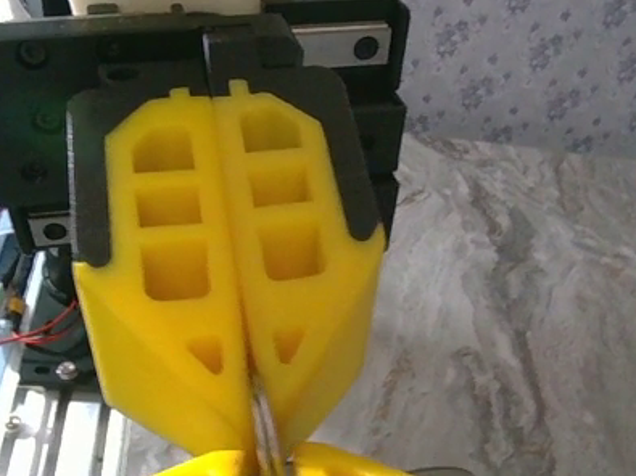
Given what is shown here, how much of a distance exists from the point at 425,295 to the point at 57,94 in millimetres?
480

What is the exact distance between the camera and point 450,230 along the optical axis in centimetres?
64.5

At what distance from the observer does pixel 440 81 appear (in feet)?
2.53

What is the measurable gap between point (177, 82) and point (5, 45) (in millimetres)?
35

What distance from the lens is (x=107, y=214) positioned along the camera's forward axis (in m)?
0.10

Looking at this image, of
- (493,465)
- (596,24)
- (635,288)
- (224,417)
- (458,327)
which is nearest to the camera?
(224,417)

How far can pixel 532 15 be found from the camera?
72.1 cm

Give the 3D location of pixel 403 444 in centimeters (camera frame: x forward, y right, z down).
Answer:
(46.9, 6.2, 15.2)

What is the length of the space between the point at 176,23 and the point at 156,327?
69 millimetres

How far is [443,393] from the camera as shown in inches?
20.00

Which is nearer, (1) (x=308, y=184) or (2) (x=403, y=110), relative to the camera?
(1) (x=308, y=184)

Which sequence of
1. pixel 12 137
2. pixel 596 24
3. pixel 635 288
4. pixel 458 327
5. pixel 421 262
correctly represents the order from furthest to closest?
pixel 596 24 > pixel 635 288 > pixel 421 262 > pixel 458 327 > pixel 12 137

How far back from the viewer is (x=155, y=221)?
0.344ft

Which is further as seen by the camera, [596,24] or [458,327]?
[596,24]

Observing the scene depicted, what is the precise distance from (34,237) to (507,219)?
1.926ft

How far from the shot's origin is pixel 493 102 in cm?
80.2

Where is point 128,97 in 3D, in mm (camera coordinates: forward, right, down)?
(113, -35, -26)

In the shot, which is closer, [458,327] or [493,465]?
[493,465]

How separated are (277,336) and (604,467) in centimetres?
48.7

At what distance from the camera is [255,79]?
11.9 cm

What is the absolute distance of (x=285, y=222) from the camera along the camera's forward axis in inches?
4.07

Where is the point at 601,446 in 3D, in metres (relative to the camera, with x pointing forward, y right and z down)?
(0.508, 0.220, 0.163)

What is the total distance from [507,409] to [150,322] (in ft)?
1.54
